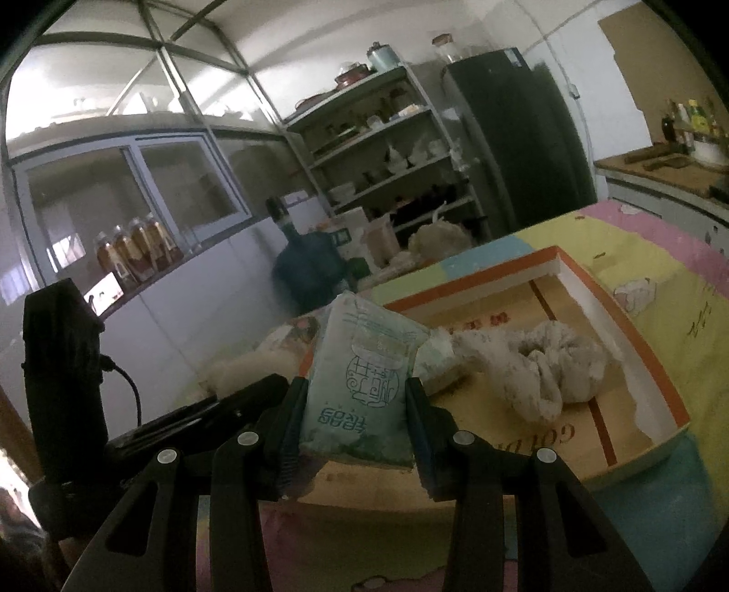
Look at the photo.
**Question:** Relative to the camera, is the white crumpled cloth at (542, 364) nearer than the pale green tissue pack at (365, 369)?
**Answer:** no

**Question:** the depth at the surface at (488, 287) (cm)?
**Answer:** 26.9cm

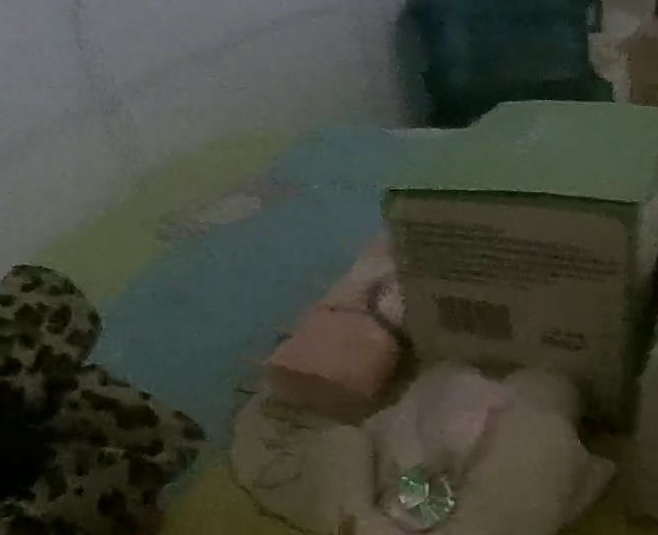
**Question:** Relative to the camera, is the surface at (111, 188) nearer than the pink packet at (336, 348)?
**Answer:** no

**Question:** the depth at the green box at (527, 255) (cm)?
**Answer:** 14.0cm

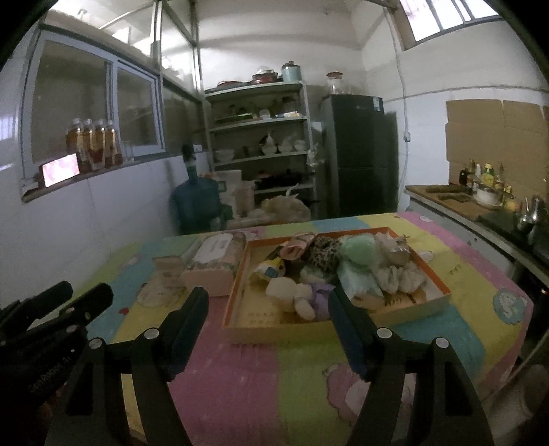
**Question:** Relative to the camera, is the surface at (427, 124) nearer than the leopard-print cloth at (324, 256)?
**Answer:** no

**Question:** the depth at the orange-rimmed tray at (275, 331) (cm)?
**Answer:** 21.2cm

